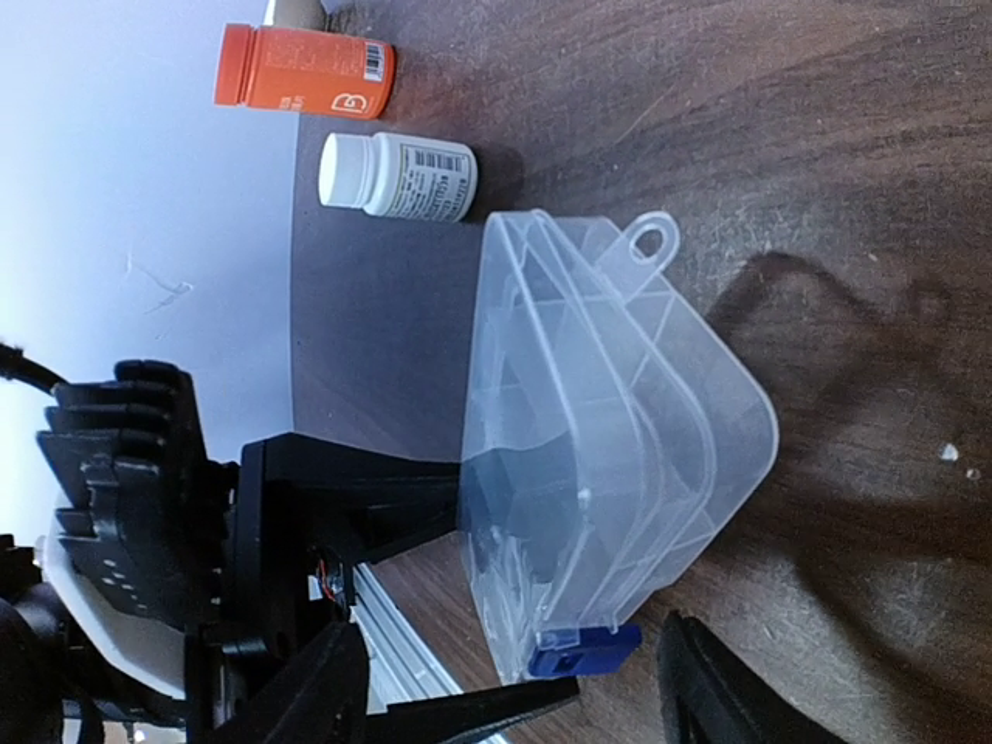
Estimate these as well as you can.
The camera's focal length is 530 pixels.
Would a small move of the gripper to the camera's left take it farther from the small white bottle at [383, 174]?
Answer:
no
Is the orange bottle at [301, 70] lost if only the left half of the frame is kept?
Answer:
no
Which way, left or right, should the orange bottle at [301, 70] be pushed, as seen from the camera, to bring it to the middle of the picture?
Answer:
right
